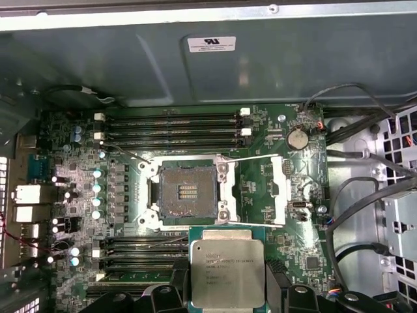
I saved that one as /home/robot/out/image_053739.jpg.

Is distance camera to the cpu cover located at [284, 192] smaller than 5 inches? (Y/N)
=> N
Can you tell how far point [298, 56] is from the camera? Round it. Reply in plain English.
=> The z-distance from the camera to point [298, 56] is 7 inches.
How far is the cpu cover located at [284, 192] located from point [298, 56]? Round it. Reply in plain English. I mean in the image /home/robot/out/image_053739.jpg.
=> Between the cpu cover located at [284, 192] and point [298, 56], the distance is 5 inches.
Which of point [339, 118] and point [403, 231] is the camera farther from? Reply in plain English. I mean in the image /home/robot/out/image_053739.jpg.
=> Comparing how far point [339, 118] and point [403, 231] are from the camera, the farther is point [339, 118].
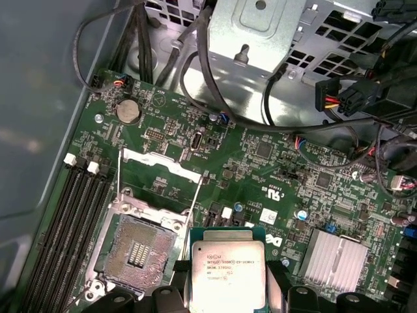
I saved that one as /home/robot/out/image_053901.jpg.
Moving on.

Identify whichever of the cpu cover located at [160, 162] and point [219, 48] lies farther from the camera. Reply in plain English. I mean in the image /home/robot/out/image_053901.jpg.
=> For the cpu cover located at [160, 162] versus point [219, 48], the deeper object is the cpu cover located at [160, 162].
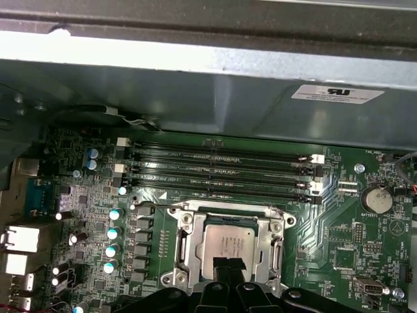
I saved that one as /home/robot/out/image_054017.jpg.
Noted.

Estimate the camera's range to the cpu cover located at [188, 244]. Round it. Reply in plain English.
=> In this image, the depth of the cpu cover located at [188, 244] is roughly 8 inches.
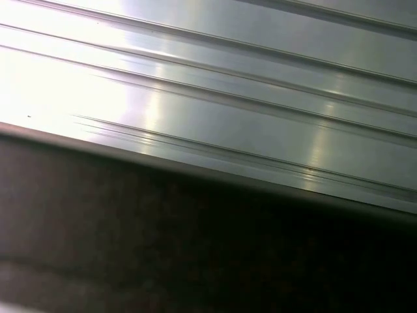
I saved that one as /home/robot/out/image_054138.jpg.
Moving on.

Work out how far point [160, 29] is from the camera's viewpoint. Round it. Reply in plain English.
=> Relative to the camera, point [160, 29] sits at a depth of 7 inches.
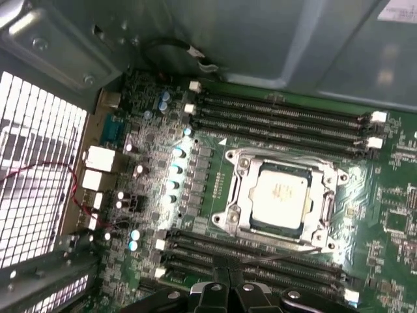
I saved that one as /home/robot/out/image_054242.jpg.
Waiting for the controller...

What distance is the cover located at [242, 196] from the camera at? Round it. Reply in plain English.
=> The z-distance from the camera to the cover located at [242, 196] is 8 inches.
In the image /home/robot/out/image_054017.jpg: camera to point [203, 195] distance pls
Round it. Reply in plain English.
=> The distance between the camera and point [203, 195] comes out to 8 inches.
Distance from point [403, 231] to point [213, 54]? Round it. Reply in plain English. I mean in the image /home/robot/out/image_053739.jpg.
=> Measured in 3D, the distance from point [213, 54] to point [403, 231] is 7 inches.
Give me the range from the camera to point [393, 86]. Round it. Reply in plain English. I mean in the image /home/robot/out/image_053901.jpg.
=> The distance between the camera and point [393, 86] comes out to 6 inches.
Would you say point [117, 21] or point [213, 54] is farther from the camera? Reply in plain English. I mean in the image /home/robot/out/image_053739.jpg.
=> In terms of distance to the camera, between point [117, 21] and point [213, 54] the larger belongs to point [213, 54].
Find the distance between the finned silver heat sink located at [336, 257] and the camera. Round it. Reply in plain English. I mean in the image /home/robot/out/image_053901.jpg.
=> The distance from the camera to the finned silver heat sink located at [336, 257] is 8 inches.
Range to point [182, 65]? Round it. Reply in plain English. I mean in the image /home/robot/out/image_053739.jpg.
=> From where the picture was taken, point [182, 65] is about 8 inches away.
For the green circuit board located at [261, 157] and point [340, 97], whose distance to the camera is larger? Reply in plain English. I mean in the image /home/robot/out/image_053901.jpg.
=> Of the green circuit board located at [261, 157] and point [340, 97], the camera is farther from the green circuit board located at [261, 157].
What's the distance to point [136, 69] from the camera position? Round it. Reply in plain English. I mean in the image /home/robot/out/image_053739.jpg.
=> Measured from the camera, point [136, 69] is 8 inches away.
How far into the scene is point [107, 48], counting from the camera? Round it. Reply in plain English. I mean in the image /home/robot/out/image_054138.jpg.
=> In camera coordinates, point [107, 48] has a depth of 7 inches.
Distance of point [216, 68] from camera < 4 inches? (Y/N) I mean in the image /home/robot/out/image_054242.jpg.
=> N
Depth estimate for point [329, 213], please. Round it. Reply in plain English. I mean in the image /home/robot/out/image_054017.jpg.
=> Looking through the camera, point [329, 213] is about 8 inches away.
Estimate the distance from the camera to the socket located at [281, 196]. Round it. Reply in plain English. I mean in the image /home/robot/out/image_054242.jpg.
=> The camera depth at the socket located at [281, 196] is 8 inches.
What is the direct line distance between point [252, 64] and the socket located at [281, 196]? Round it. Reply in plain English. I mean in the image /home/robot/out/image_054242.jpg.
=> The vector from point [252, 64] to the socket located at [281, 196] has a length of 4 inches.
